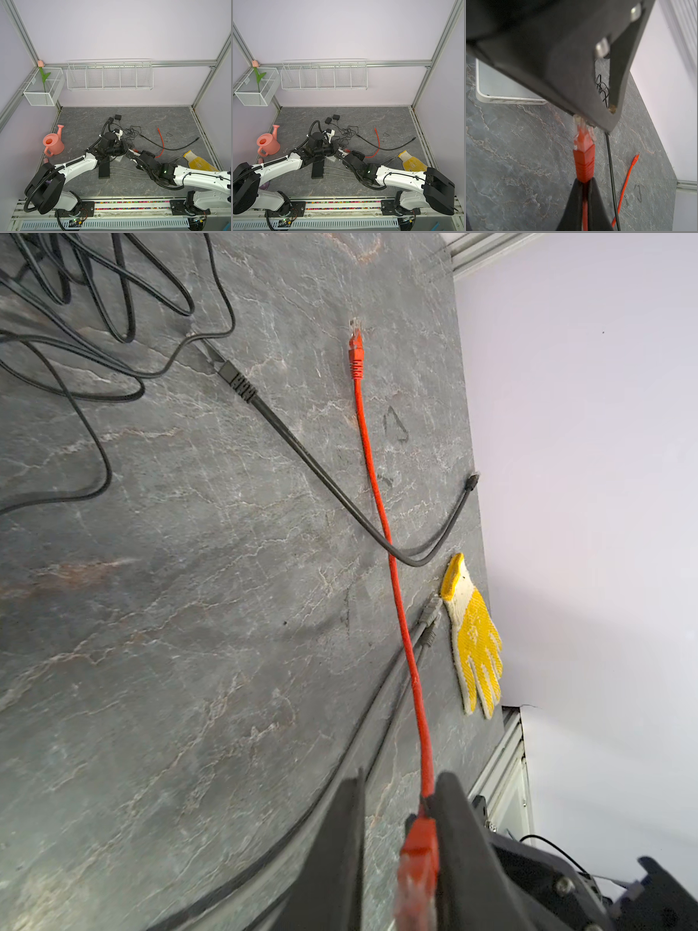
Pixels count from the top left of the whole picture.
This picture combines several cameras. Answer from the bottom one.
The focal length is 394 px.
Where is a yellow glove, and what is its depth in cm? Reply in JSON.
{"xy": [476, 644], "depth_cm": 52.5}
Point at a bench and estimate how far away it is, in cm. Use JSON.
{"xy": [185, 608], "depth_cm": 20.6}
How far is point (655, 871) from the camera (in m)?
0.157
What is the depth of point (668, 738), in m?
0.592
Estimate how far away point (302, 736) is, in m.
0.266
